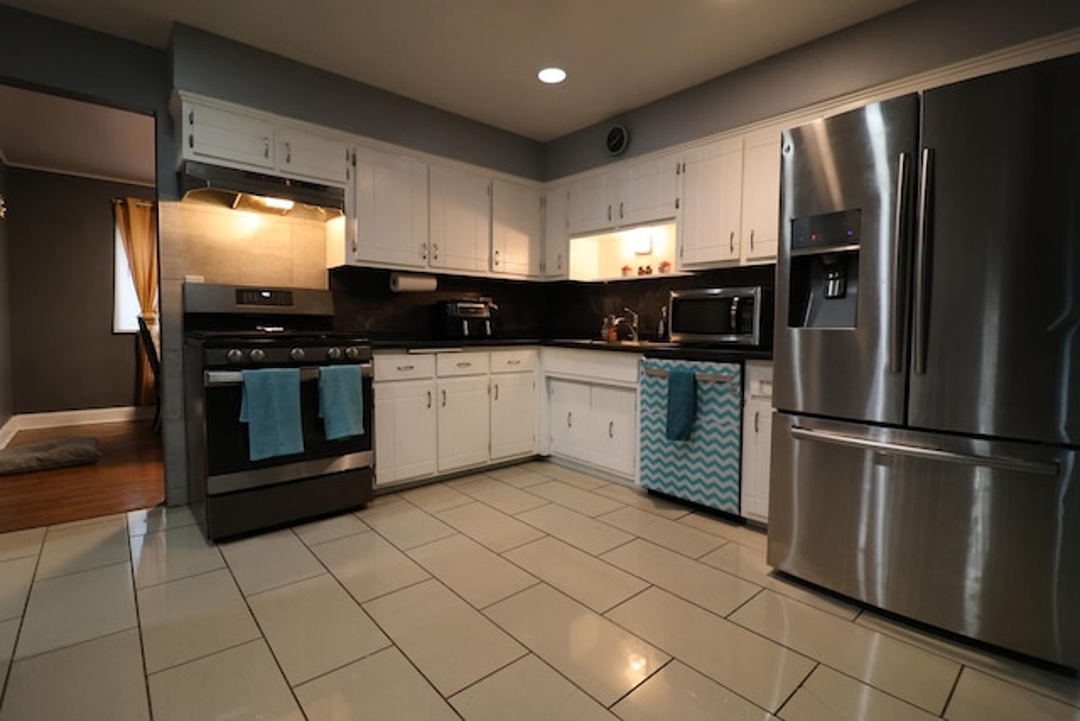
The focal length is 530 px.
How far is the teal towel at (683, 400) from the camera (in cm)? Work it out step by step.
Edges: (683, 368), (680, 441)
Real size: about 39.7 cm
Apparent size = sqrt((683 - 680)^2 + (441 - 368)^2) = 73 px
Depth = focal length * real size / apparent size = 530 * 39.7 / 73 = 288.2 cm
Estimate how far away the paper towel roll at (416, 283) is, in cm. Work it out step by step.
Edges: (389, 282), (437, 284)
Real size: about 33.5 cm
Apparent size = sqrt((437 - 389)^2 + (284 - 282)^2) = 48 px
Depth = focal length * real size / apparent size = 530 * 33.5 / 48 = 369.9 cm
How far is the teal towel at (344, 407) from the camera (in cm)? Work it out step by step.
Edges: (339, 365), (342, 439)
Real size: about 38.9 cm
Apparent size = sqrt((342 - 339)^2 + (439 - 365)^2) = 74 px
Depth = focal length * real size / apparent size = 530 * 38.9 / 74 = 278.6 cm
